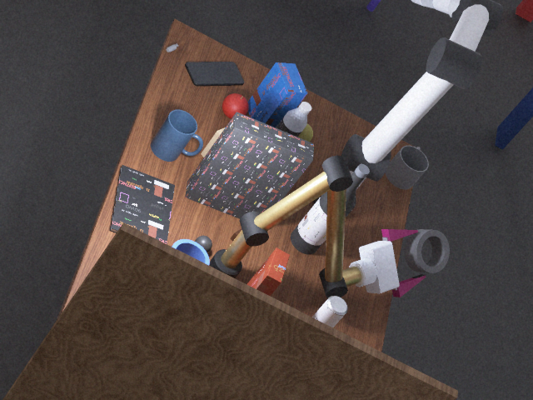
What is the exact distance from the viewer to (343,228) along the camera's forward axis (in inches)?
146.36

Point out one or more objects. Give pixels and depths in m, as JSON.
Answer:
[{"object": "book", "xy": [142, 203], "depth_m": 3.819}]

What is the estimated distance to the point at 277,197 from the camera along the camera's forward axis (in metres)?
3.89

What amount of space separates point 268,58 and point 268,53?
0.02m

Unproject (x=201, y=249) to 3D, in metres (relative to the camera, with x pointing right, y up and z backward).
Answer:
(-0.151, -0.115, -3.766)

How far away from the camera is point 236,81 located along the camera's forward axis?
4.24 m

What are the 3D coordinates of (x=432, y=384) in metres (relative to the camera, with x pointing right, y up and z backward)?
(0.341, -0.378, -3.335)

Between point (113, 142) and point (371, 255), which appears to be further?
point (113, 142)

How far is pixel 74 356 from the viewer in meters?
3.49

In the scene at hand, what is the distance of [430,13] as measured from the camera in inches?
234.50

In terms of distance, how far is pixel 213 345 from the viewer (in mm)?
3379

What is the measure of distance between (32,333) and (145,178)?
641mm

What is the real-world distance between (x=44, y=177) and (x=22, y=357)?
61.8cm

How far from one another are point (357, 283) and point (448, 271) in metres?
1.31

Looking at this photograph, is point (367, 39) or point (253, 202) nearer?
point (253, 202)

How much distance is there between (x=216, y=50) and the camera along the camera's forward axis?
14.077 feet

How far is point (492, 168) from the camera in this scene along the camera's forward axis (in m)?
5.58

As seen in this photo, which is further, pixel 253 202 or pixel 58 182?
pixel 58 182
